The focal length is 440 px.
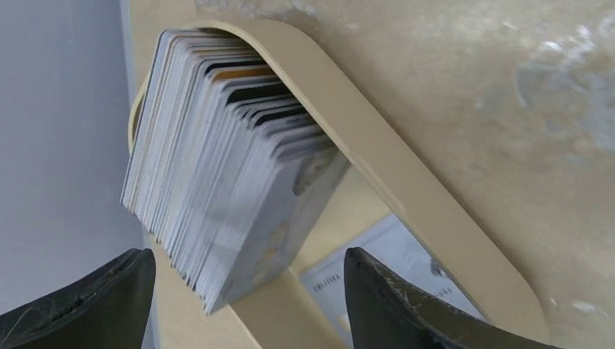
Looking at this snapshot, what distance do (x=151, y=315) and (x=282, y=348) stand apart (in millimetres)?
181

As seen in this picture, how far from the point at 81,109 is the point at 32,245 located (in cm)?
9.5

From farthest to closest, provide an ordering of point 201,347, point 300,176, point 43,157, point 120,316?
1. point 201,347
2. point 43,157
3. point 300,176
4. point 120,316

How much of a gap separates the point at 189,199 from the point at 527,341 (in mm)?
120

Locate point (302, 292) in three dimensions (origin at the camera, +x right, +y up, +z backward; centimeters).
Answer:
(-0.3, -5.8, -21.7)

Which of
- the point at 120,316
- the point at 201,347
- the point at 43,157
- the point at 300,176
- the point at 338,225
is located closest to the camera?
the point at 120,316

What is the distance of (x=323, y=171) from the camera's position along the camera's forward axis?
16.7cm

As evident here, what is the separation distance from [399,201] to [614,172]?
67mm

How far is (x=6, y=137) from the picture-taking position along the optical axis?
9.61 inches

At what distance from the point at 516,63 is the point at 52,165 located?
26.7 centimetres

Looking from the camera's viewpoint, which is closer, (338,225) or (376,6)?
(376,6)

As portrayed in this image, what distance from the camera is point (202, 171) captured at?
15.4 cm

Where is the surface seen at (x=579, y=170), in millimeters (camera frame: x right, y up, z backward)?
(87, 1, -147)

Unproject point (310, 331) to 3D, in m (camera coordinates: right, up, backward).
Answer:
(0.001, -0.075, -0.209)

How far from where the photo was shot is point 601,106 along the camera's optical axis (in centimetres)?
13.9

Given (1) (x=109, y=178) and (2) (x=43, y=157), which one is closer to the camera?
(2) (x=43, y=157)

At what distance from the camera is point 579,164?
146 mm

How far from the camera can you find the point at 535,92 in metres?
0.147

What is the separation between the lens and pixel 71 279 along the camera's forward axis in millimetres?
301

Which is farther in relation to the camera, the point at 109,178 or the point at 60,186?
the point at 109,178

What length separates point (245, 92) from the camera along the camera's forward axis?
0.144 m

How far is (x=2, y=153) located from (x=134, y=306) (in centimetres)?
18.9

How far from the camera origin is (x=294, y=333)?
0.203 metres
